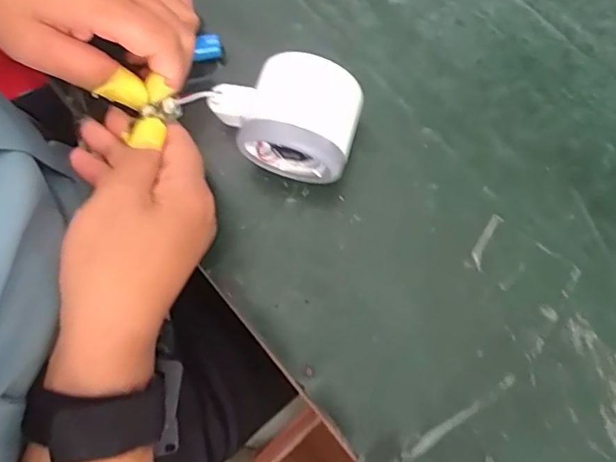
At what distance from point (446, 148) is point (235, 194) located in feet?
0.42

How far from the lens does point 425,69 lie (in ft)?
1.08

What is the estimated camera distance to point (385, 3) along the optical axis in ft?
1.11

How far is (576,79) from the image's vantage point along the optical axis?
1.060 ft

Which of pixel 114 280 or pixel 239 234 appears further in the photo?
pixel 239 234

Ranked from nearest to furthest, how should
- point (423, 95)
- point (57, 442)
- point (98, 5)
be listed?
1. point (57, 442)
2. point (98, 5)
3. point (423, 95)

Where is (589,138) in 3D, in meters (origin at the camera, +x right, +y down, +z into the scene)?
(0.173, -0.057, 0.316)

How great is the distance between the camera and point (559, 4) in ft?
1.10

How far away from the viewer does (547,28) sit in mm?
331

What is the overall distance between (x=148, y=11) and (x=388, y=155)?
15.7cm

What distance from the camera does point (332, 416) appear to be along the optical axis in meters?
0.29

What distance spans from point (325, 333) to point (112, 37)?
0.19 m

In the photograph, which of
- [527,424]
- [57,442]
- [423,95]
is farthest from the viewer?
[423,95]

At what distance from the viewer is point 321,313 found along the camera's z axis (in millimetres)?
303

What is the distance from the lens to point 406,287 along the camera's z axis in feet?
1.00

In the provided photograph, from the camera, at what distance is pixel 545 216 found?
308mm

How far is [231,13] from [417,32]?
0.404 ft

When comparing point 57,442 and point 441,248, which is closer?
point 57,442

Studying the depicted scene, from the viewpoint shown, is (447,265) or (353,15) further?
(353,15)

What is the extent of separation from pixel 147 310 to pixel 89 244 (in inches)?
1.50

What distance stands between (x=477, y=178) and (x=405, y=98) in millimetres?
66

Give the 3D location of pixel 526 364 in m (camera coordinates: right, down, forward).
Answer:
(0.118, 0.071, 0.293)

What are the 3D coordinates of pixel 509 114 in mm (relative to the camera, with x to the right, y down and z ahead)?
(125, -73, 320)
